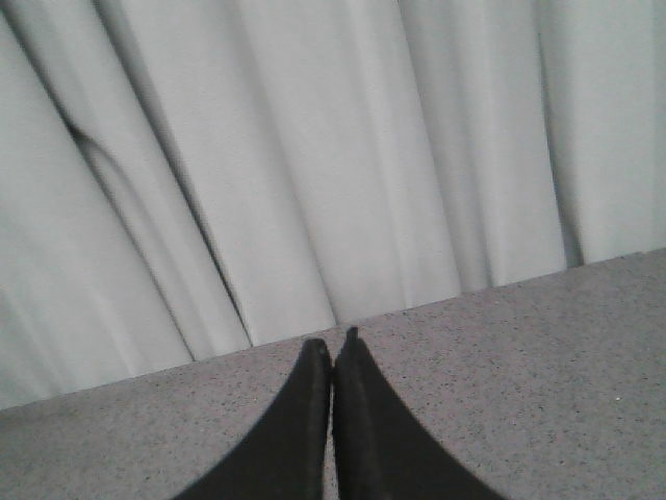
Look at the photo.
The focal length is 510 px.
How far away from the viewer does the spot at 161,264 sit? (Unit: centimeters) Digits only.
Answer:
56
Which of the spot at 396,358 or the spot at 8,90 is the shorter distance from the camera?
Answer:
spot at 8,90
In the actual world, the spot at 322,58 is how far from the spot at 127,94? (Unit: centimeters) Digits only.
Answer:
18
What's the distance to the spot at 293,301 from the camera position? (Unit: centimeters) Digits only.
Answer:
59
